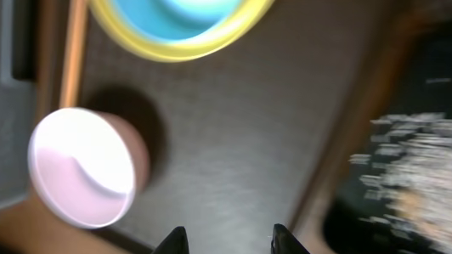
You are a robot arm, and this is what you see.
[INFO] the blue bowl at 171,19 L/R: left
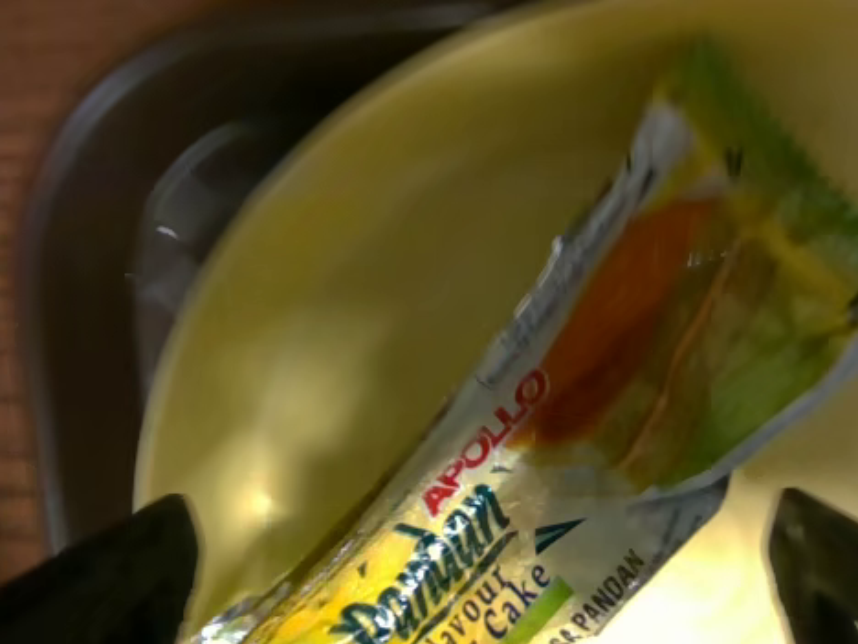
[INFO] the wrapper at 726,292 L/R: right
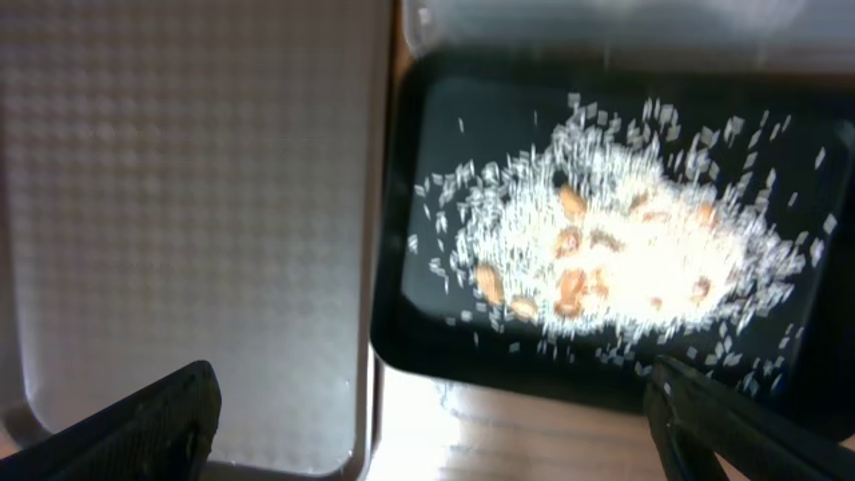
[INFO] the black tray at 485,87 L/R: right
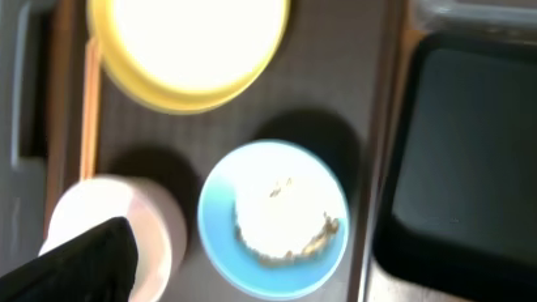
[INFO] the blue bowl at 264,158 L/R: left
